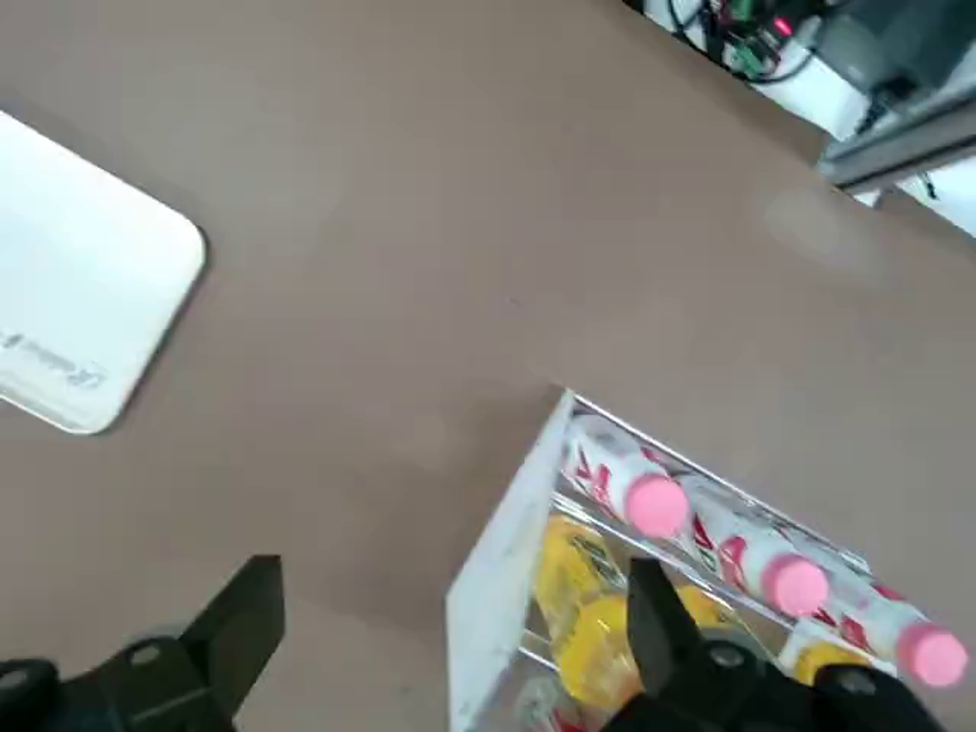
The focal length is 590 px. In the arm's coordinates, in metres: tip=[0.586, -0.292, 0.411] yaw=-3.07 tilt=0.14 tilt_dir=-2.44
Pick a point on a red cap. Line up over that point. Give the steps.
Red cap: at (931, 651)
Where the gripper would land: (441, 408)
Offset right in the image ≈ 0.335 m
Offset up in the image ≈ -0.154 m
Image right, in the arm's axes = (cos(yaw), sin(yaw)) = (cos(-3.07), sin(-3.07)) = (-0.997, -0.072)
Image up, in the arm's axes = (-sin(yaw), cos(yaw)) = (0.072, -0.997)
Move = offset right × image right + offset up × image up = 0.335 × (-0.997, -0.072) + (-0.154) × (0.072, -0.997) = (-0.345, 0.129) m
New position = tip + move = (0.586, -0.292) + (-0.345, 0.129) = (0.241, -0.163) m
Distance to move = √((-0.345)² + 0.129²) = 0.368 m
Lined up before moving (within 0.02 m)? 0.368 ≥ 0.02, so no
